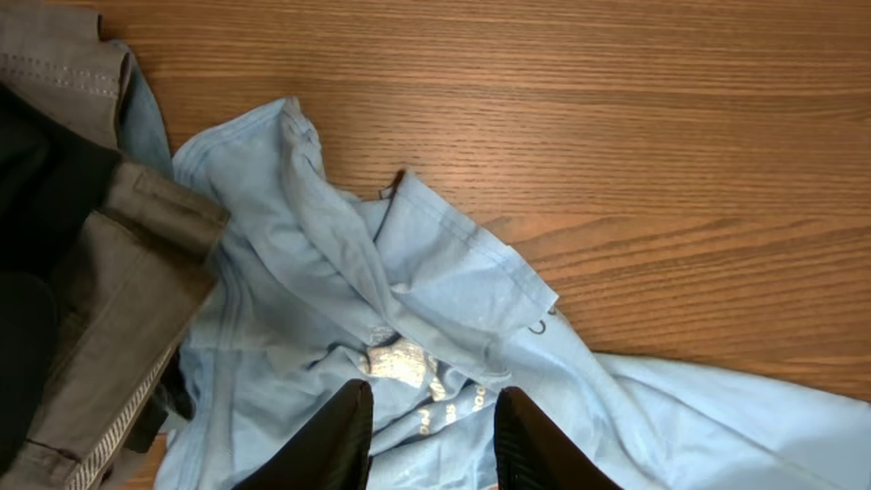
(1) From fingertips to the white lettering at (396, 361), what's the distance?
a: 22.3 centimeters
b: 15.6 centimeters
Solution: a
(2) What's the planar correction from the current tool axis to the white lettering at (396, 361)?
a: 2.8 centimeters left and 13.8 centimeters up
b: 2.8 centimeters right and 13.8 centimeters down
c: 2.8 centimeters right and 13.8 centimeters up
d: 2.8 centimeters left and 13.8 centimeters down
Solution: d
